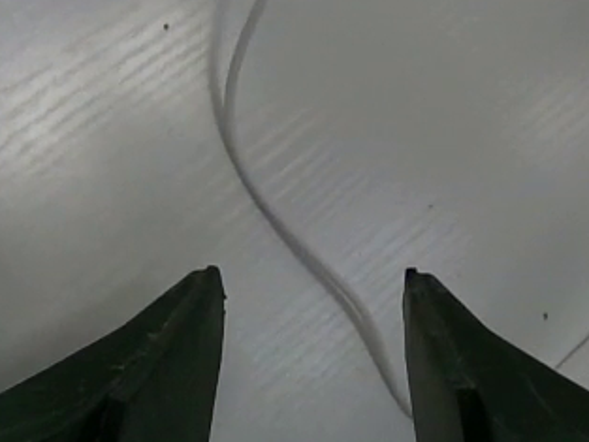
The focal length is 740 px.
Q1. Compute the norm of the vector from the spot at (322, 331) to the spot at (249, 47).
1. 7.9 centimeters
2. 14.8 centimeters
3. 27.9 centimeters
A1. 1. 7.9 centimeters

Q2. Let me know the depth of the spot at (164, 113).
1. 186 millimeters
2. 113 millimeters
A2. 1. 186 millimeters

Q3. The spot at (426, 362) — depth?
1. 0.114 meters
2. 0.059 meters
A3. 1. 0.114 meters

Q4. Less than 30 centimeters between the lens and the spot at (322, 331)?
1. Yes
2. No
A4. 1. Yes

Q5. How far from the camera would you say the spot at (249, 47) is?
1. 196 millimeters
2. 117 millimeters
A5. 1. 196 millimeters

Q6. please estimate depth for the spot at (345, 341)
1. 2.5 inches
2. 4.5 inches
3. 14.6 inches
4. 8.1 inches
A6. 4. 8.1 inches

